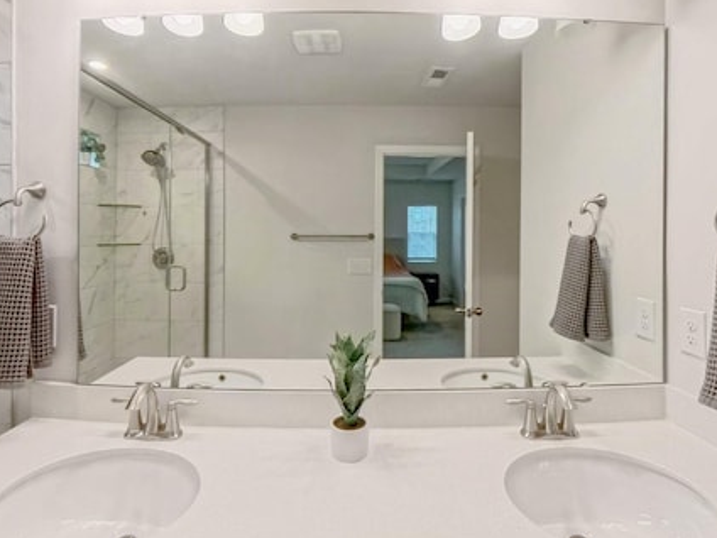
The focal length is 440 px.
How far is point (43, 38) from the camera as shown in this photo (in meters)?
1.17

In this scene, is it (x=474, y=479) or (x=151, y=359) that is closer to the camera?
(x=474, y=479)

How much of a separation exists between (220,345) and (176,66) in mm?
816

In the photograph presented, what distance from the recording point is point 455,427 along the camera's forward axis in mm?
1232

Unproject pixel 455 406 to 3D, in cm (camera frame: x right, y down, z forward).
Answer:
(26, 37, 124)

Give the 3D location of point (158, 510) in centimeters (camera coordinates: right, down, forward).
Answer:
(-47, 56, 108)

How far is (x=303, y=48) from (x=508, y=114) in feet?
2.03

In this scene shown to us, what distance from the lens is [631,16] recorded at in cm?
120

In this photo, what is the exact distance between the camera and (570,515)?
1.11 metres

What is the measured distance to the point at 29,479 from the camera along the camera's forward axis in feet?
3.30

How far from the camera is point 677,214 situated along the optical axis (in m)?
1.18

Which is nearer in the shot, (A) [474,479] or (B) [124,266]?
(A) [474,479]

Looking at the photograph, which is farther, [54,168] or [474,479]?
[54,168]

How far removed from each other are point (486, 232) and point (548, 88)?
18.1 inches

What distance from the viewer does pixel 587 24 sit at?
1.20 m

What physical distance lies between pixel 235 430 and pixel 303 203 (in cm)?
65

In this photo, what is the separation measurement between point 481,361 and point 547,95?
80 centimetres

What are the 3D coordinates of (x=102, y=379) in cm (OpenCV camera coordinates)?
(-72, 30, 126)

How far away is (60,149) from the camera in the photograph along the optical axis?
1202 millimetres

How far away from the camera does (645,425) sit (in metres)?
1.24

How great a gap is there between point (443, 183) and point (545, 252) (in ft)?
1.19
